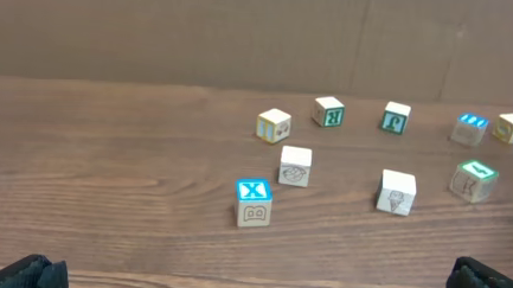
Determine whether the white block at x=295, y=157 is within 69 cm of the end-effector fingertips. Yes
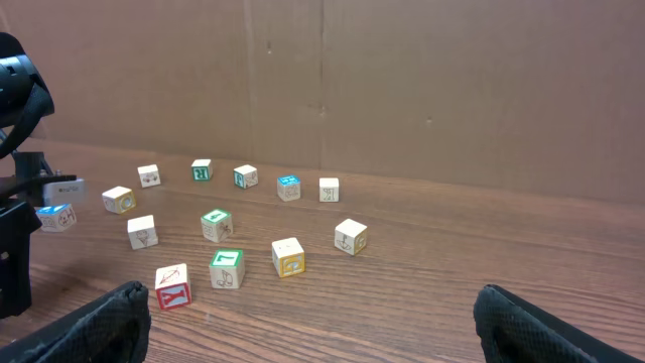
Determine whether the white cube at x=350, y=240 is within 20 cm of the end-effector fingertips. No
